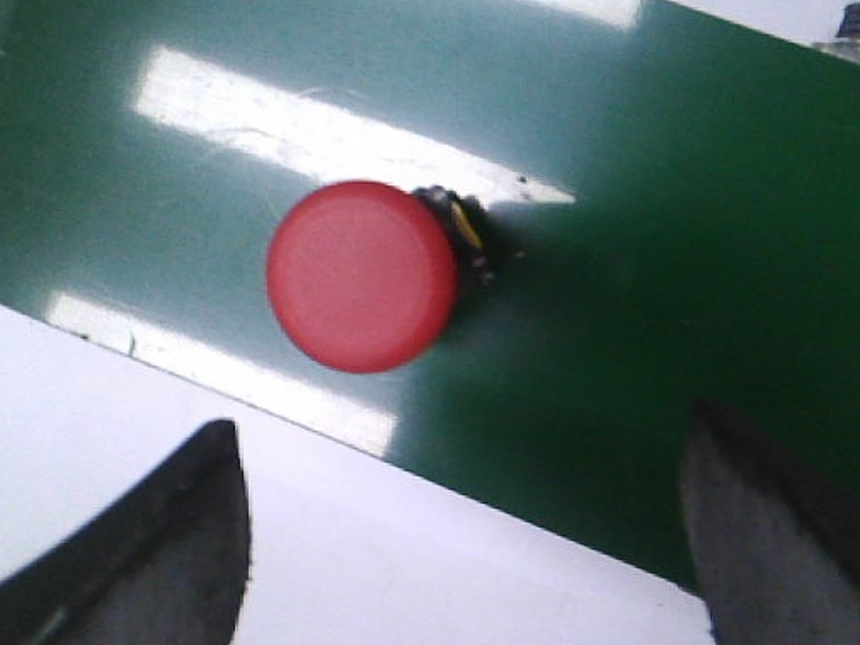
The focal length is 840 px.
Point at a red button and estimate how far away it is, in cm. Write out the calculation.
Location: (361, 274)
Opposite edges: (319, 191), (404, 362)
Size in pixels = sqrt((404 - 319)**2 + (362 - 191)**2) = 191 px
Physical size ~ 3.6 cm
Distance from the camera = focal length * physical size / size in pixels = 840 * 3.6 / 191 = 15.8 cm
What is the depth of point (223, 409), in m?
0.32
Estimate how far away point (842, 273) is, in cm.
22.3
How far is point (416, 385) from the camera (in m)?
0.24
